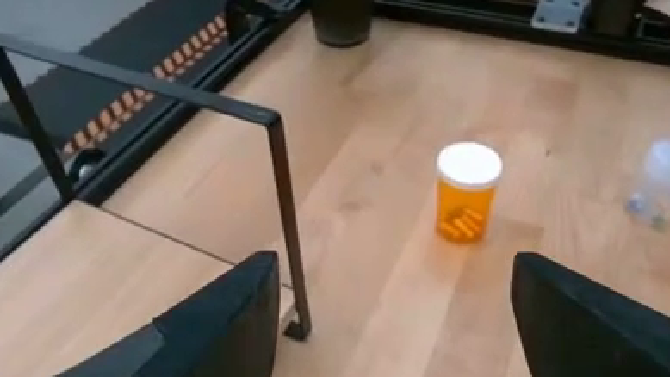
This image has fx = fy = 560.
From where the camera is, is pixel x=600, y=88 the more distant one compared to pixel x=476, y=253? (yes/no) Yes
How far apart, point to point, are pixel x=455, y=109 and pixel x=600, y=88? Give it in cm. Digits only. 15.4
I'd like the distance from the camera to pixel x=390, y=143. Give it in cm. Digits only. 51.7
Which of pixel x=455, y=109 and pixel x=54, y=6 is at the greater distance from the camera? pixel x=54, y=6
Of pixel x=259, y=269 and pixel x=200, y=236, which has the smaller depth? pixel x=259, y=269
how far is pixel x=200, y=236 from pixel x=390, y=143 in real life
Give it in cm. Digits only. 19.1
Using depth, how far is pixel x=259, y=269 from pixel x=476, y=253? Give it in cm. Digits only. 34.3
